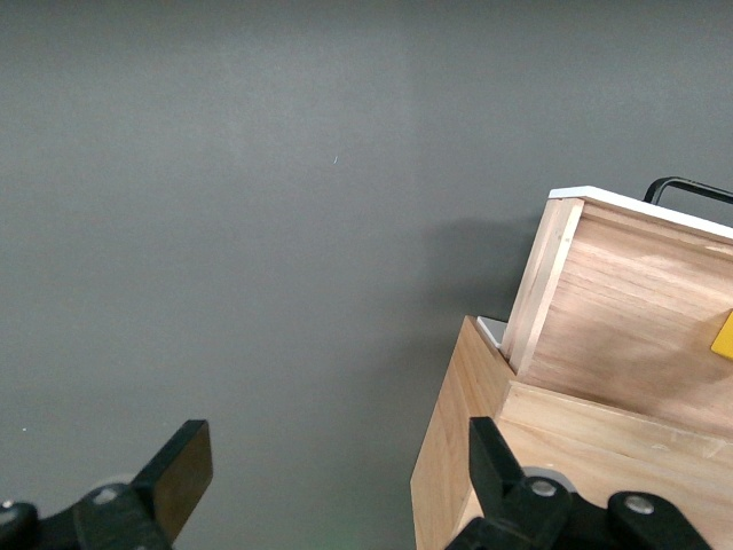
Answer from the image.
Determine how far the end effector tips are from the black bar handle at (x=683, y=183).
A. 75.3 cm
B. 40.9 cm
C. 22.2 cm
B
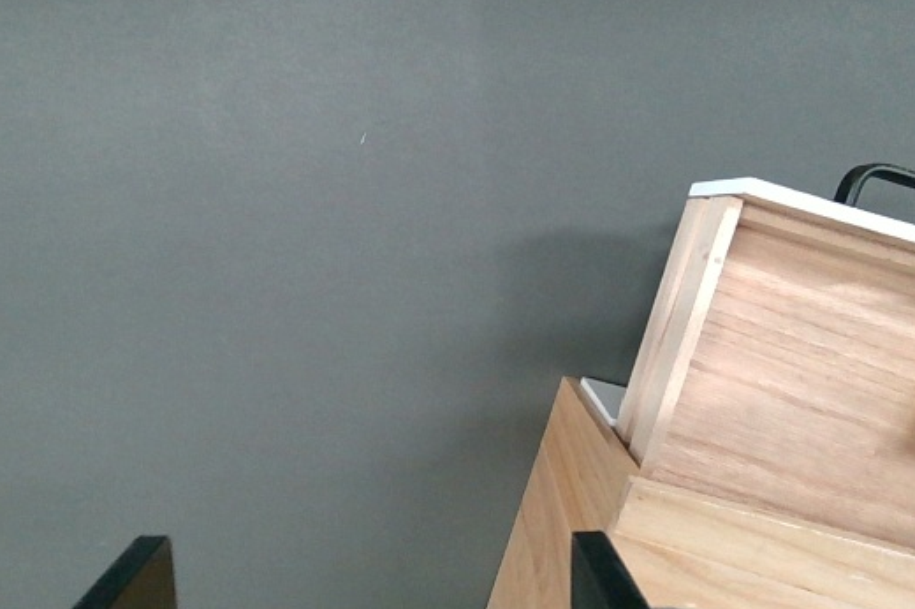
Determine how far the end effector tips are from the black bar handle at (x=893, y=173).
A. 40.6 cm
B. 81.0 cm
A
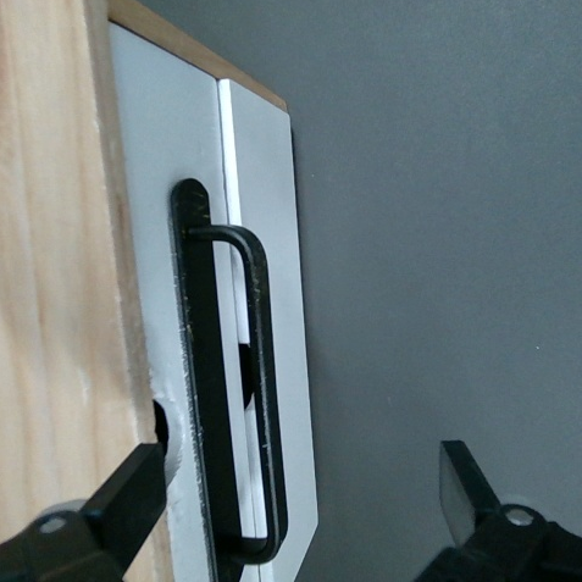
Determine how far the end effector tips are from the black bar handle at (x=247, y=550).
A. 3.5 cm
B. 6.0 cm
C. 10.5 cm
C
